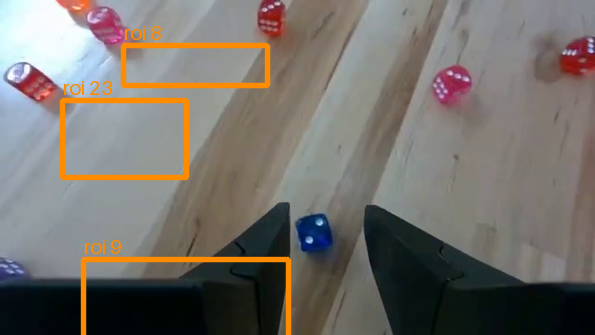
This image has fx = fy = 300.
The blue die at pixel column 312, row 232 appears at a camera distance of 13 centimetres.
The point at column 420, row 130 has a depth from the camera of 16 centimetres.
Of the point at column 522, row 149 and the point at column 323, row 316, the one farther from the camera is the point at column 522, row 149.
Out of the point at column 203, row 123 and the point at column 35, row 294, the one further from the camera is the point at column 203, row 123.
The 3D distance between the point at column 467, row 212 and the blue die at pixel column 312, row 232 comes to 8 centimetres.
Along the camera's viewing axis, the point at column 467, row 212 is 14 centimetres out.
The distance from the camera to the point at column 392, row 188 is 15 centimetres.
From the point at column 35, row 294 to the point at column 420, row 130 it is 16 centimetres.
